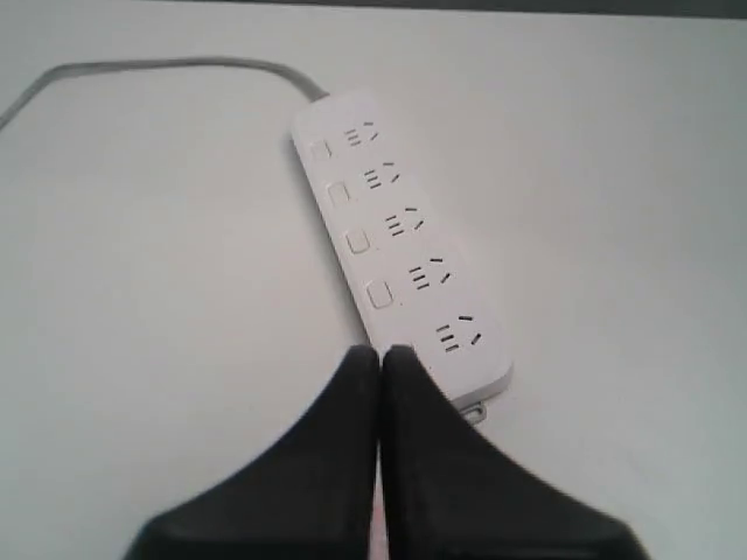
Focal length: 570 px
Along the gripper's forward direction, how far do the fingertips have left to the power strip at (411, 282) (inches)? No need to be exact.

It's 8 inches.

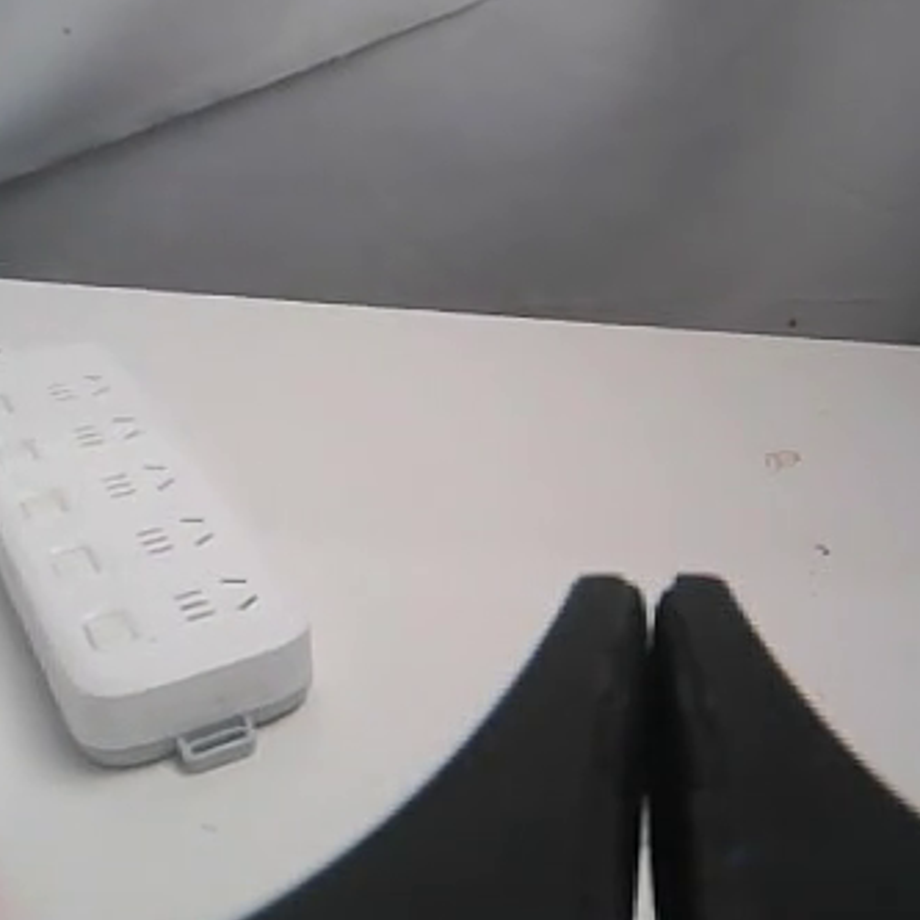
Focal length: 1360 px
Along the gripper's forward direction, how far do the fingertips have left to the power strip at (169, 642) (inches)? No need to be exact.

It's 10 inches.

